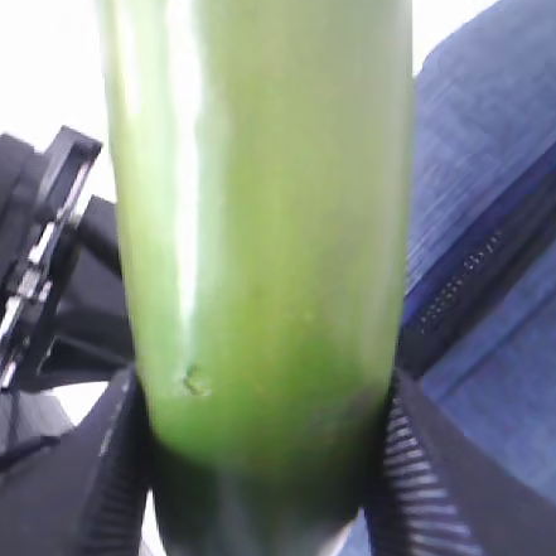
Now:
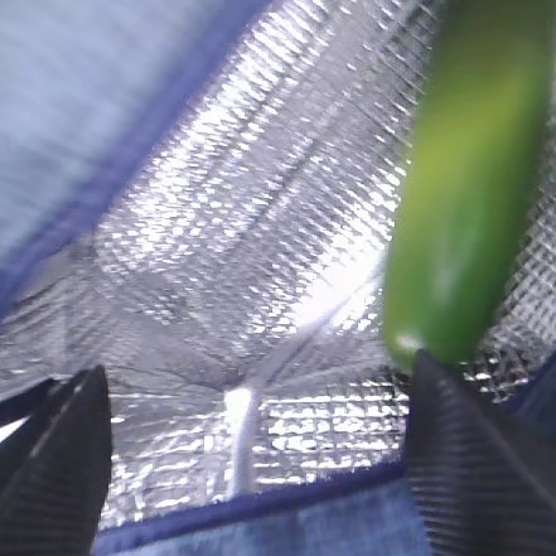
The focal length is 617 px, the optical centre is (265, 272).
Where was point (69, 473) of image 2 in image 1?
on the gripper
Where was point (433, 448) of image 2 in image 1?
on the gripper
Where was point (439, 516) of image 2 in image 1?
on the gripper
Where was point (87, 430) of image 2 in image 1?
on the gripper
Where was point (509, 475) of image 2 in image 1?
on the gripper
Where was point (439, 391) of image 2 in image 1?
on the gripper
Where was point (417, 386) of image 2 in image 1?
on the gripper
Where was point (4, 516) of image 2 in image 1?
on the gripper
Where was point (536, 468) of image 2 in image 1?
on the gripper
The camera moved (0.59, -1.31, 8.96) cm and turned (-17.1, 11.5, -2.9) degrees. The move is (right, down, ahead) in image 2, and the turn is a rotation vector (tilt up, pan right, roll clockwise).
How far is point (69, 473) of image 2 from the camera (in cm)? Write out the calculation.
In image 1: it moves with the camera, so can't triangulate
Depth by eye ≈ 9.6 cm
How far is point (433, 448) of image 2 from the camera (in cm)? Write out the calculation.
In image 1: it moves with the camera, so can't triangulate
Depth by eye ≈ 10.6 cm
